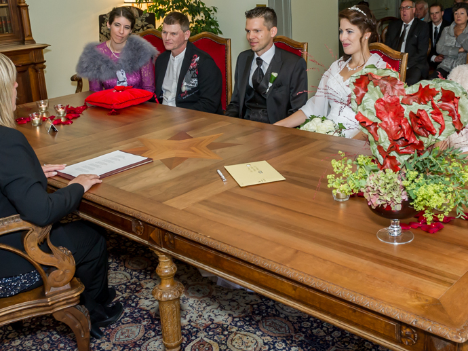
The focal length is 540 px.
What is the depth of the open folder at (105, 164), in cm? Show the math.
Edge pixels: (58, 171), (152, 160)
Physical span: about 37.9 cm
Span in the image = sqrt((152 - 58)^2 + (171 - 160)^2) = 95 px
Distance from the camera = focal length * physical span / span in the image = 540 * 37.9 / 95 = 215.4 cm
